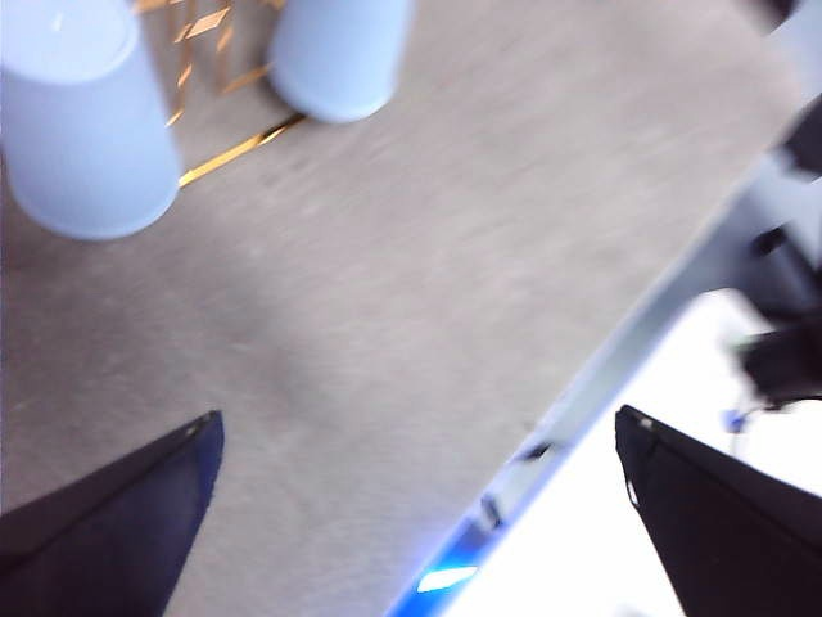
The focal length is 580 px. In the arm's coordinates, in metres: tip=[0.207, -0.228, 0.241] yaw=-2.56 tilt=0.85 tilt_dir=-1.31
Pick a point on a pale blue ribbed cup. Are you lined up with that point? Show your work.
Pale blue ribbed cup: at (93, 161)
Spot straight below the gripper: (281, 521)
Error right in the picture ≈ -0.111 m
Error up in the picture ≈ 0.140 m
Picture right, in the arm's axes = (cos(yaw), sin(yaw)) = (cos(-2.56), sin(-2.56)) = (-0.836, -0.549)
Picture up, in the arm's axes = (-sin(yaw), cos(yaw)) = (0.549, -0.836)
Move = error right × picture right + error up × picture up = -0.111 × (-0.836, -0.549) + 0.140 × (0.549, -0.836) = (0.170, -0.056) m
New position = tip + move = (0.207, -0.228) + (0.170, -0.056) = (0.377, -0.284) m
Length of the move = √(0.170² + (-0.056)²) = 0.179 m
Lined up (within 0.02 m)? 0.179 ≥ 0.02, so no
